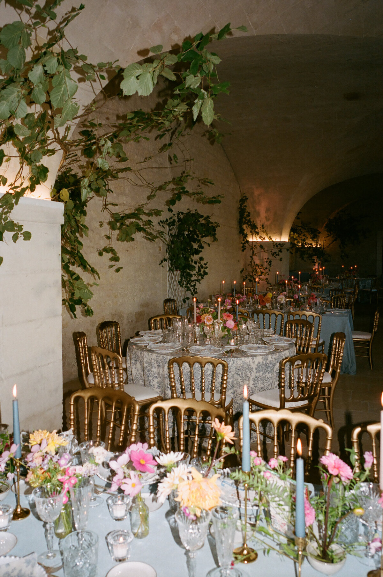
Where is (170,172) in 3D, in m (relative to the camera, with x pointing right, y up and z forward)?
(-0.38, 2.10, 7.48)

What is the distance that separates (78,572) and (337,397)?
4317mm

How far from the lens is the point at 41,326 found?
2.72 m

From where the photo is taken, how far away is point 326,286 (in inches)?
398

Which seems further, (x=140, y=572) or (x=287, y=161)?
(x=287, y=161)

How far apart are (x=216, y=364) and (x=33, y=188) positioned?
1724mm

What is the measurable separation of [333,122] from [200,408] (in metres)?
7.55

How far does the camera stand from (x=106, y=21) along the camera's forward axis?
258 centimetres

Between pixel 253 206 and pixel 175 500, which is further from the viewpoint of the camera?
pixel 253 206

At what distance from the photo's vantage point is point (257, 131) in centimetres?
832

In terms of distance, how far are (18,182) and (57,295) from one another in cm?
78

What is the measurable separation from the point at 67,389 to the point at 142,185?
3347mm

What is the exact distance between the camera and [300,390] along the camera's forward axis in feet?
11.1

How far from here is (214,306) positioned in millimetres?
5684

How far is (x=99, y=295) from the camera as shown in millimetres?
5645

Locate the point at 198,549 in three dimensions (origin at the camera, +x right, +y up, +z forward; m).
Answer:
(0.02, -0.77, 1.21)

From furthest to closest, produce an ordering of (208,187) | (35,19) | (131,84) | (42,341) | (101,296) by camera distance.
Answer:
(208,187)
(101,296)
(42,341)
(35,19)
(131,84)

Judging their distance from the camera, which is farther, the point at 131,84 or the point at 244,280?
the point at 244,280

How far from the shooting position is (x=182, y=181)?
233 inches

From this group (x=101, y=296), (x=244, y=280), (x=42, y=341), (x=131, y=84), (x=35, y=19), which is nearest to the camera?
(x=131, y=84)

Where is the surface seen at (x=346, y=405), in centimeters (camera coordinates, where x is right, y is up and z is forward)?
(173, -131, 460)

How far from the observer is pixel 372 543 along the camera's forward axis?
113 cm

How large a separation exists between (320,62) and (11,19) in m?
4.70
